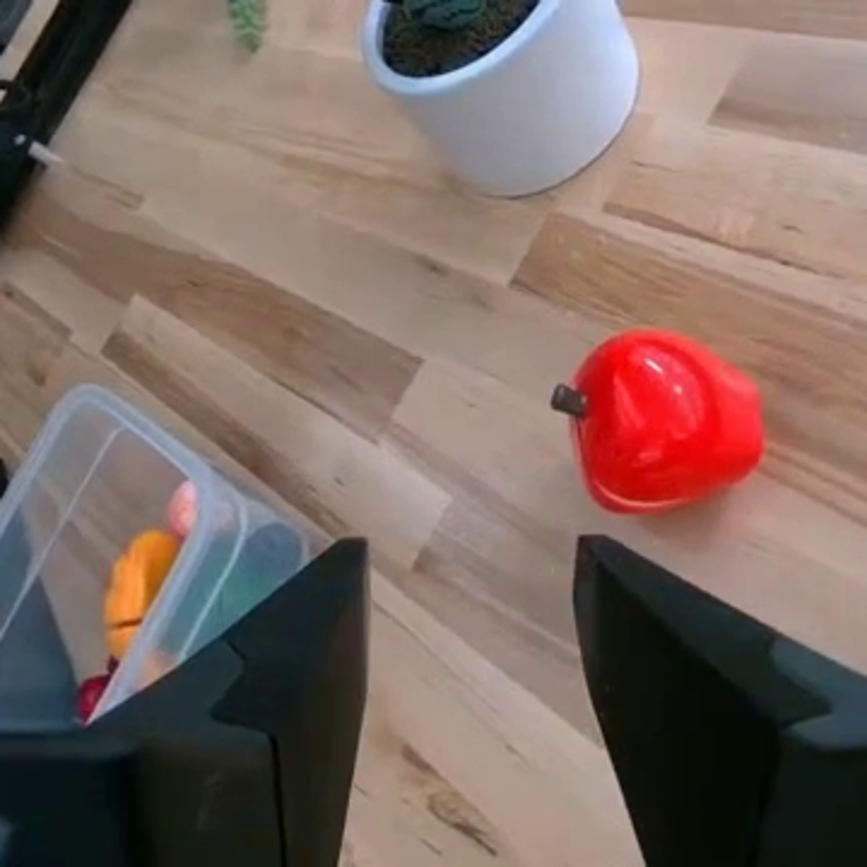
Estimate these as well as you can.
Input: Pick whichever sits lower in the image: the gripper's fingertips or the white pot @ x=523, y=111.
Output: the gripper's fingertips
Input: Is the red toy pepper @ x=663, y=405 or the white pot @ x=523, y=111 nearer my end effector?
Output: red toy pepper
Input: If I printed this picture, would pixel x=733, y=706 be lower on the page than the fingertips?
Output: yes
